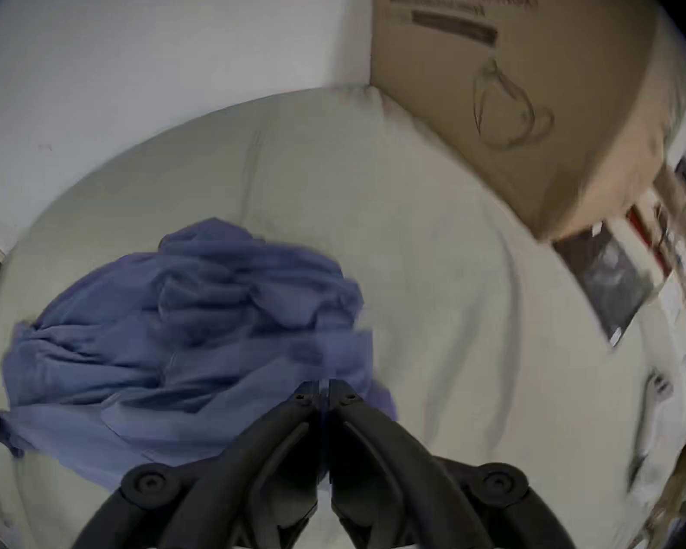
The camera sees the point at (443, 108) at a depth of 33.3 cm.
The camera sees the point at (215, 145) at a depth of 33.8 cm.
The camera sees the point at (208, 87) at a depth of 40.7 cm.
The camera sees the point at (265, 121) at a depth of 37.0 cm.
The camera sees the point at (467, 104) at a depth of 28.0 cm.
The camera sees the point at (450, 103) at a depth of 31.3 cm.
